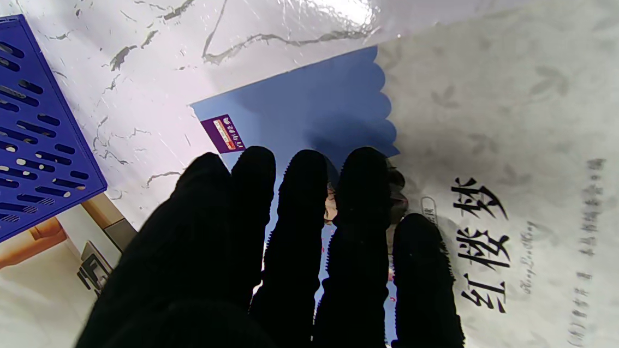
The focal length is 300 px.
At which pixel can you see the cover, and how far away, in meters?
[322, 104], 0.129 meters

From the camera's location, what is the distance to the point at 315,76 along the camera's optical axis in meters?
0.125

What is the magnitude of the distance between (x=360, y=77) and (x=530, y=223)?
0.242 feet

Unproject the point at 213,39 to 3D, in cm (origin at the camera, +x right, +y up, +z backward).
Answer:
(-5.0, 6.9, -15.2)

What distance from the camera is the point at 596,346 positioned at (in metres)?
0.105

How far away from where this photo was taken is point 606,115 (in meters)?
0.078

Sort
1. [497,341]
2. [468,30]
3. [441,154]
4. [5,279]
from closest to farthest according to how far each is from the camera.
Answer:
[468,30], [441,154], [497,341], [5,279]

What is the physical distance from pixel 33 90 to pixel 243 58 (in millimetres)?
409

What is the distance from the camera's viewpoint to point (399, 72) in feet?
0.338

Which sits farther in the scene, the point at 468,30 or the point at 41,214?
the point at 41,214

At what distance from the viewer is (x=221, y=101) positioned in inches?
6.80

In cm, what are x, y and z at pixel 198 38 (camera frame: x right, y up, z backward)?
(-6.1, 7.3, -15.9)

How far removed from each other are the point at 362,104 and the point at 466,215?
0.056 metres

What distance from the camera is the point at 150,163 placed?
297 mm

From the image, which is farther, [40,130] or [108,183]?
[108,183]

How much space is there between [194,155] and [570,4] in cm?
21.5

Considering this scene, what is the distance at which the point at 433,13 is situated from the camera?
0.294 feet

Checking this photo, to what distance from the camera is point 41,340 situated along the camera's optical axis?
1.585ft
